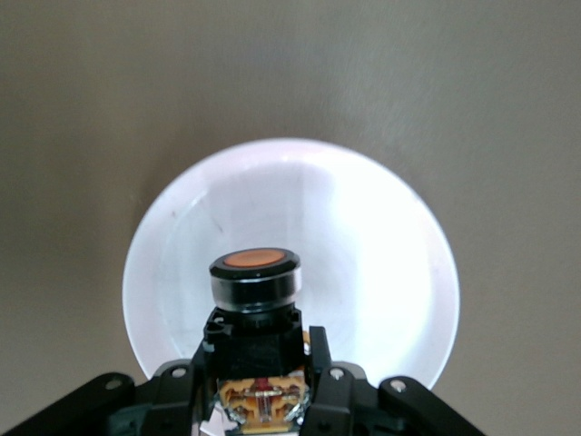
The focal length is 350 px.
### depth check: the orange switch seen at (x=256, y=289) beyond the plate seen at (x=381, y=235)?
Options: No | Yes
No

